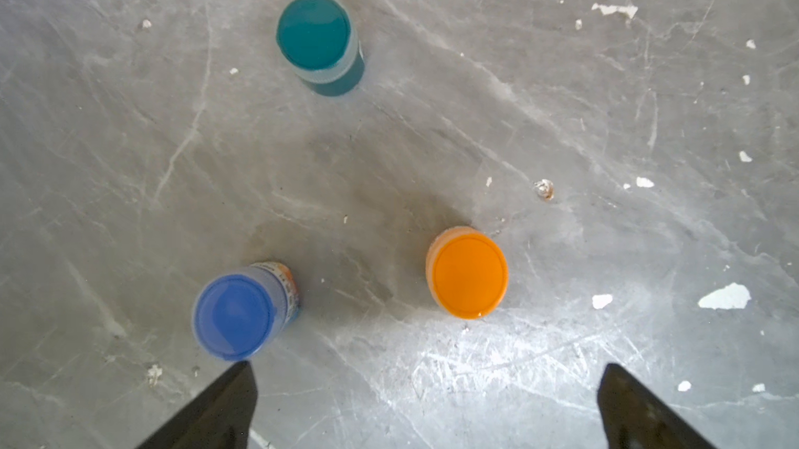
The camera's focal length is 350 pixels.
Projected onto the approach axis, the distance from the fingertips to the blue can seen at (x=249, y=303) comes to 4.3cm.
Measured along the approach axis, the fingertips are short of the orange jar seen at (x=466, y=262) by 5.2cm.
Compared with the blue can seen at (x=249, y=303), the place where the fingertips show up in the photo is lower.
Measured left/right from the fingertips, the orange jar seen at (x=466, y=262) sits 1.8cm right.
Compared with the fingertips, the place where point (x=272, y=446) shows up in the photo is lower.
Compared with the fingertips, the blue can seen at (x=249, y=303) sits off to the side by 6.9cm left.
